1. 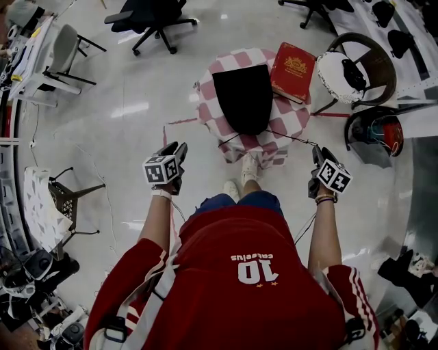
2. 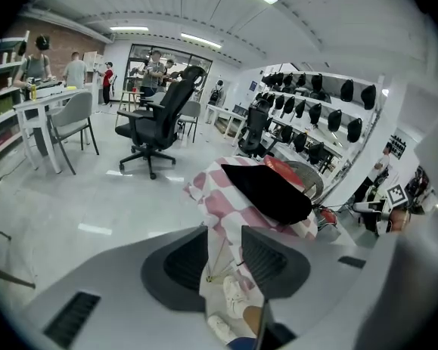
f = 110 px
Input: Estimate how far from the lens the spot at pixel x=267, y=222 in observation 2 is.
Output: around 0.29 m
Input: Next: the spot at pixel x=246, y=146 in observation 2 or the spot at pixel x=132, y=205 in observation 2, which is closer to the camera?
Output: the spot at pixel x=132, y=205 in observation 2
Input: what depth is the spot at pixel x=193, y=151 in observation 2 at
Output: around 1.93 m
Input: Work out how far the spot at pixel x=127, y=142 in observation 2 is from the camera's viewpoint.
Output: around 1.50 m
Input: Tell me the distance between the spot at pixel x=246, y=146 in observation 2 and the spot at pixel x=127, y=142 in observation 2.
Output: around 1.89 m
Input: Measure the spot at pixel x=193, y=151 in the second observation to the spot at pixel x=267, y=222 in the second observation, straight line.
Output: around 1.83 m
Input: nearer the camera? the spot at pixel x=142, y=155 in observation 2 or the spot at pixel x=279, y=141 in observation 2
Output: the spot at pixel x=142, y=155 in observation 2
